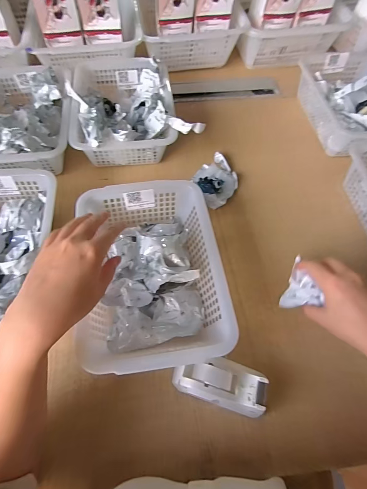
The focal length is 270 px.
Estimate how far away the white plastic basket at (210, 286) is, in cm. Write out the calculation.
Edge pixels: (155, 180), (155, 370)
Real span ≈ 28.1 cm
Span in the image = 370 - 180 = 190 px
Depth = focal length × real span / span in the image = 270 × 28.1 / 190 = 39.9 cm
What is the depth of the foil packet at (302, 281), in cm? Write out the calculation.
Edge pixels: (298, 255), (298, 307)
Real span ≈ 7.7 cm
Span in the image = 307 - 255 = 52 px
Depth = focal length × real span / span in the image = 270 × 7.7 / 52 = 40.0 cm
